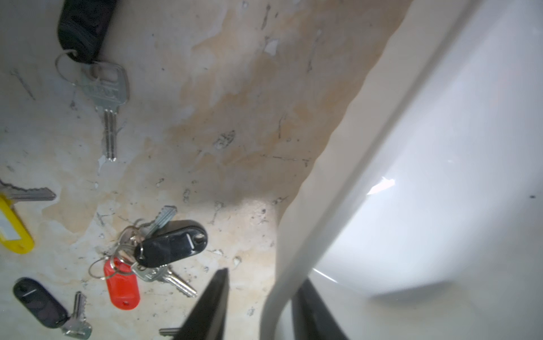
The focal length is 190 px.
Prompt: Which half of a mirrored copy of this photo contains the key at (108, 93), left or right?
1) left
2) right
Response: 2

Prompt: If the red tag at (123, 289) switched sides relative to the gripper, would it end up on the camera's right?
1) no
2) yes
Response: 2

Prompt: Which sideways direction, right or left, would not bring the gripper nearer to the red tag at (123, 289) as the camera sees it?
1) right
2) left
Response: 1

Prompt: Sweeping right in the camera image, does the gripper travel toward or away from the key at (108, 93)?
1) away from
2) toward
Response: 1

